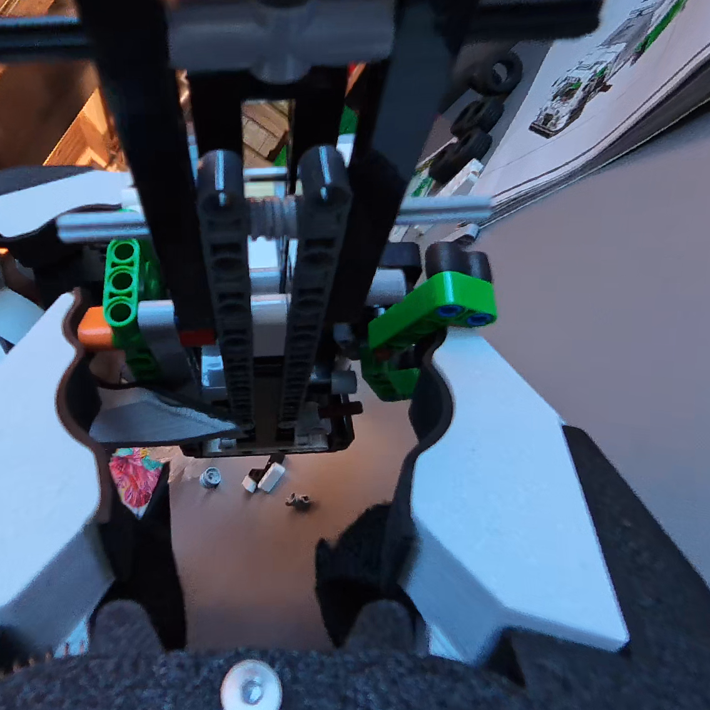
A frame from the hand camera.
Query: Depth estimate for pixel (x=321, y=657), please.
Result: Maybe 2.1 inches.
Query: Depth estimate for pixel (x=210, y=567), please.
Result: Maybe 14.7 inches.
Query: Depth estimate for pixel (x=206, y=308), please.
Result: Maybe 3.8 inches.
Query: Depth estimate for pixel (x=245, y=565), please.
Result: Maybe 12.7 inches.
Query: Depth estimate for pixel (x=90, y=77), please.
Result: Maybe 147.2 inches.
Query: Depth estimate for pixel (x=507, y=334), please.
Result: Maybe 9.1 inches.
